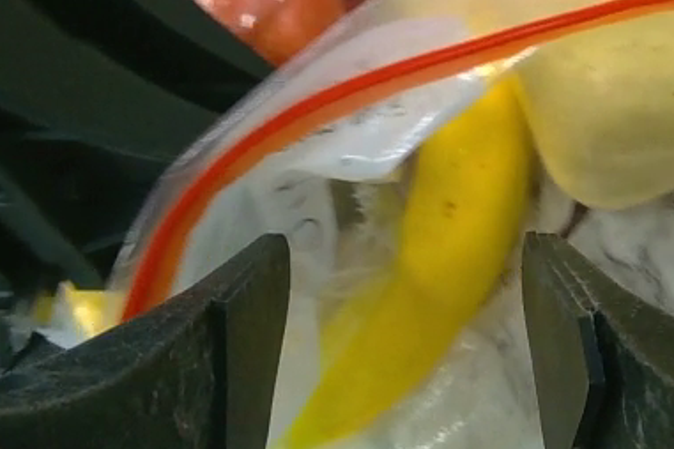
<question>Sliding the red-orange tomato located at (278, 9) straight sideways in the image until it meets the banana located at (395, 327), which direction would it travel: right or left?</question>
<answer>Right</answer>
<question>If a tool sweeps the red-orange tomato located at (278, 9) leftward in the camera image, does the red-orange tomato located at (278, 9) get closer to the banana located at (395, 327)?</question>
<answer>No</answer>
